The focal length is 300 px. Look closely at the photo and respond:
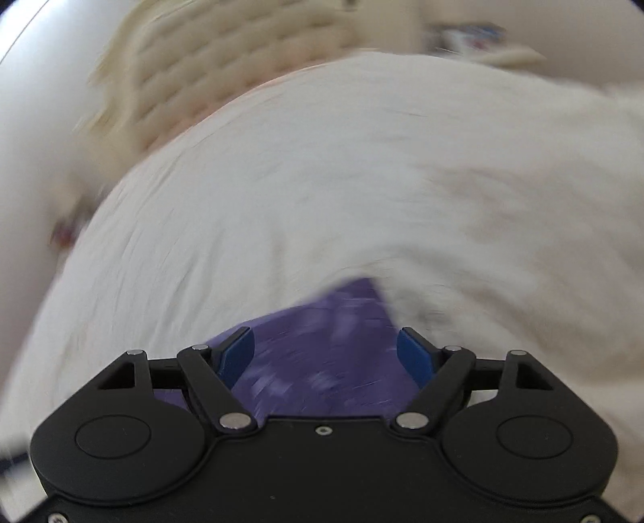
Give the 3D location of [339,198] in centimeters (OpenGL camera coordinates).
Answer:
(1.8, 10.0, -40.8)

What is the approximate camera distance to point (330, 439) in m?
0.053

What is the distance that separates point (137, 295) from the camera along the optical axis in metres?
0.479

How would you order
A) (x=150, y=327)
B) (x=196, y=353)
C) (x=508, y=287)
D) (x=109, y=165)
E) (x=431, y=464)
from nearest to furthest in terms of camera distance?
(x=431, y=464)
(x=196, y=353)
(x=508, y=287)
(x=150, y=327)
(x=109, y=165)

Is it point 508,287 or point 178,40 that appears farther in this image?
point 178,40

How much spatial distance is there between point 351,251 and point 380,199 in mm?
86

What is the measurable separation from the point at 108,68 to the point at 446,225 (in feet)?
5.389

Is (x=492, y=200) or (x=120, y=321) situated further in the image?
(x=120, y=321)

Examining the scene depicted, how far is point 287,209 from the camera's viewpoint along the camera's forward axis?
448mm

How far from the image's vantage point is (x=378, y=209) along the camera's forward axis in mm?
356

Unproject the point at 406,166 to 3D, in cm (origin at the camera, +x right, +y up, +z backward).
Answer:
(11.1, 14.4, -38.7)

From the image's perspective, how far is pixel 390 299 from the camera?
273mm

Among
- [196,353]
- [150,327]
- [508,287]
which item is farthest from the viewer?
[150,327]

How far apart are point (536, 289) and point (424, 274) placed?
4.16 inches

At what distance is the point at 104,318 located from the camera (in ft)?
1.584

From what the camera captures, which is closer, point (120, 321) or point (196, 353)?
point (196, 353)

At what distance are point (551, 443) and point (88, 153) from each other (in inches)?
73.30

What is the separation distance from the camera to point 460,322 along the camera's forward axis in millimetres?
224

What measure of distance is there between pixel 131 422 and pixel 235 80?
4.721 feet

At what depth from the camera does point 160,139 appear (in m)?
1.207

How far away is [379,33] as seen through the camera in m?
1.073

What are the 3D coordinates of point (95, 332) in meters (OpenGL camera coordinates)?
(-0.464, -0.124, -0.462)
